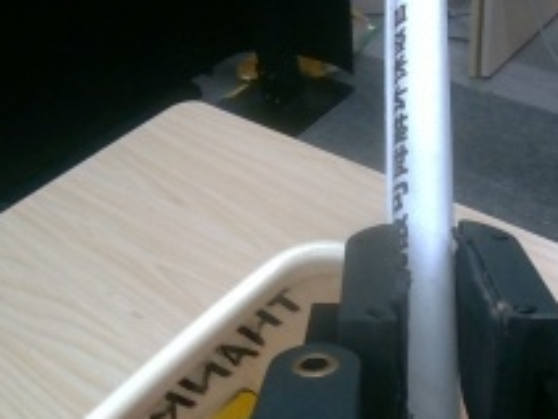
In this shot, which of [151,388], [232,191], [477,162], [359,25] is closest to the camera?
[151,388]

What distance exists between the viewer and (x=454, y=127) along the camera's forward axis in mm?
1483

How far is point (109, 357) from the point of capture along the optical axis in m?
0.380

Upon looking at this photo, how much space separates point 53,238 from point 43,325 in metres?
0.086

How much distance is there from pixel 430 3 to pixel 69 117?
1202mm

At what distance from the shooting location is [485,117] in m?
1.489

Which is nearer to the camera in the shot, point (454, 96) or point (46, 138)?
point (46, 138)

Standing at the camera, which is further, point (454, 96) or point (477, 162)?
point (454, 96)

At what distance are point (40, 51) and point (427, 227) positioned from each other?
118.8 centimetres

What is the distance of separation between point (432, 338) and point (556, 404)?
0.023 m

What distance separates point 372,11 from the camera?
2007 mm

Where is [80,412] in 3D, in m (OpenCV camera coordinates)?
(-0.115, 0.120, 0.355)

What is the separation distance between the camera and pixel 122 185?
508 mm

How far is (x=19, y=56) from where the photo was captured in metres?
1.119

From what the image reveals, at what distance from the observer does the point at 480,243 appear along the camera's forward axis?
0.087 m

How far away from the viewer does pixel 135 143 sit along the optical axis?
1.803ft

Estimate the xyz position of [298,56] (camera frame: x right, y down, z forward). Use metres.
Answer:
(0.061, -0.422, 1.612)

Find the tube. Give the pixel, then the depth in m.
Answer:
(417, 85), 0.108 m
